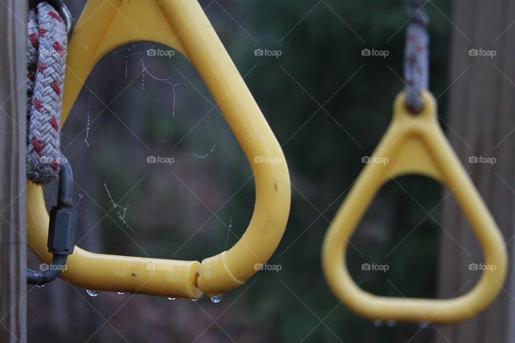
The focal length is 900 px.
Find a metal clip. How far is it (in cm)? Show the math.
Location: (59, 229)
Opposite edges: (47, 283), (71, 166)
Size in pixels = √((71 − 47)² + (283 − 166)²) = 119 px
Real size ≈ 6.9 cm
Distance from the camera = focal length × real size / size in pixels = 900 × 6.9 / 119 = 52.2 cm
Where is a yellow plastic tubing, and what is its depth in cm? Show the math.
Location: (434, 164)
Opposite edges: (402, 93), (415, 320)
Size in pixels = √((415 − 402)² + (320 − 93)²) = 227 px
Real size ≈ 16.5 cm
Distance from the camera = focal length × real size / size in pixels = 900 × 16.5 / 227 = 65.4 cm
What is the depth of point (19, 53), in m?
0.48
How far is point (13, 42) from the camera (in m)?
0.47
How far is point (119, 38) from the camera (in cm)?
55.5
